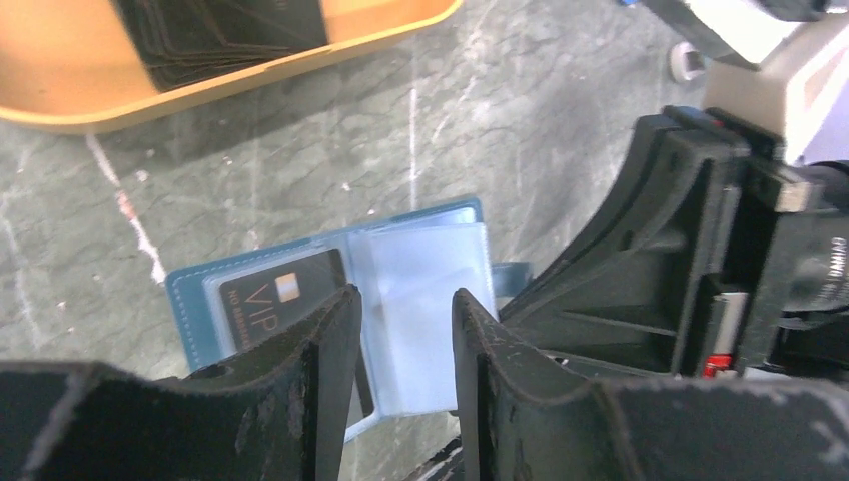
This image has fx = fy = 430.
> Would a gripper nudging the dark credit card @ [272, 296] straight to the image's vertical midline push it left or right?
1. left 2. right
2.
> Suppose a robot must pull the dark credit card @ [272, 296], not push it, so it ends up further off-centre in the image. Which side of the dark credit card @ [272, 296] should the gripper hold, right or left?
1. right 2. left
2.
